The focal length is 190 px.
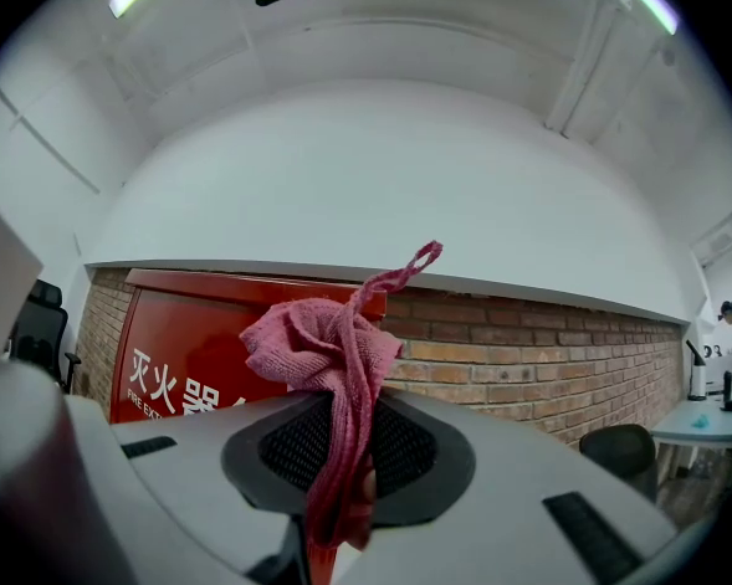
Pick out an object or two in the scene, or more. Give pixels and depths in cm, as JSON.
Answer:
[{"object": "cloth", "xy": [326, 352], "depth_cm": 9.6}]

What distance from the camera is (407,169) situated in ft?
1.771

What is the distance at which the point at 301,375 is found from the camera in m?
0.091

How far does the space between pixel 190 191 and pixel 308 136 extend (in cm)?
59.0

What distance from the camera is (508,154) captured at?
58.2cm

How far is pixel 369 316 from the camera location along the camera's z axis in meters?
0.131

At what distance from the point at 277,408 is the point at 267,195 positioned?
65.4 cm

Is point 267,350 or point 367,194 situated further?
point 367,194

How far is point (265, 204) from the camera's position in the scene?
518 millimetres

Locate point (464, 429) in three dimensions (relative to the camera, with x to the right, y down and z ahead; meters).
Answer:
(0.037, 0.050, 0.057)

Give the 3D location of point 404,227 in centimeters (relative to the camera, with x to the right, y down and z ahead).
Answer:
(10.1, -16.7, 47.2)

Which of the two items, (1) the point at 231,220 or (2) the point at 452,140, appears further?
(2) the point at 452,140

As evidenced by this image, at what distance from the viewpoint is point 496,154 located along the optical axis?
1.892ft

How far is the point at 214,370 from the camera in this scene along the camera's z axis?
124 millimetres

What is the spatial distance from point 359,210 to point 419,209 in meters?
0.165

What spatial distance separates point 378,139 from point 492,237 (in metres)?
0.540

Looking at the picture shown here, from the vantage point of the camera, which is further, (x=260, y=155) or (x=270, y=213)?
(x=260, y=155)

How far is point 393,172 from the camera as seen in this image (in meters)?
0.537
